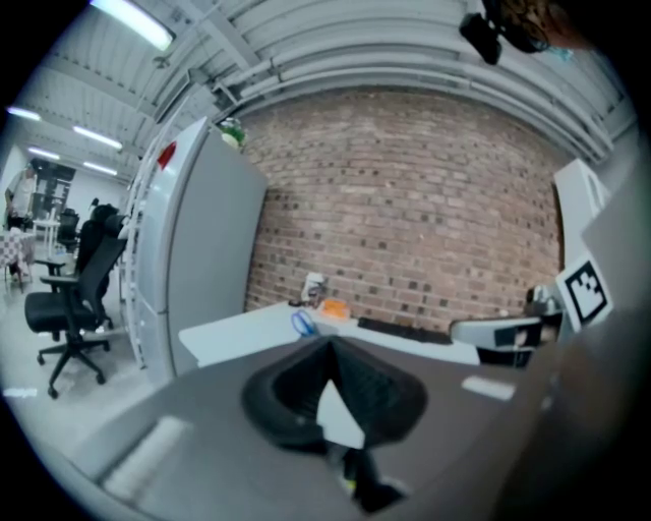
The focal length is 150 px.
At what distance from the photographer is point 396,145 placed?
2.430 feet

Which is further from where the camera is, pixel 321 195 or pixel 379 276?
pixel 321 195

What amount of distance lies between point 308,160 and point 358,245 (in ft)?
2.171

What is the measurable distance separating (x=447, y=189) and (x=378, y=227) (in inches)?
17.39

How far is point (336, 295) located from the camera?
2.619ft

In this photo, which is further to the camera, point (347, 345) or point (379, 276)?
point (379, 276)

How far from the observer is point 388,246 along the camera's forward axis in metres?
0.736

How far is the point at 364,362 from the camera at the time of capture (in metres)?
0.068

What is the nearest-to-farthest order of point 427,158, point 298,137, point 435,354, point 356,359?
point 356,359 < point 435,354 < point 427,158 < point 298,137

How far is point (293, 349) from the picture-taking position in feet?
0.285

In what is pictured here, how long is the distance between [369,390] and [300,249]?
0.840 metres

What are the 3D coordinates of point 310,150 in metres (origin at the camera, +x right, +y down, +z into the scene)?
(-0.107, -0.752, 0.902)

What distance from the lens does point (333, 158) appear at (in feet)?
2.791

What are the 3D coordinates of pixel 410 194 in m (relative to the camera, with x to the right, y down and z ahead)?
(0.441, -0.349, 0.712)

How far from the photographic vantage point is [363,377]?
0.068 m

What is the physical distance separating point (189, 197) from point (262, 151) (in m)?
0.854

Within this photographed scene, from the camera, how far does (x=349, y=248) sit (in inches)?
31.19

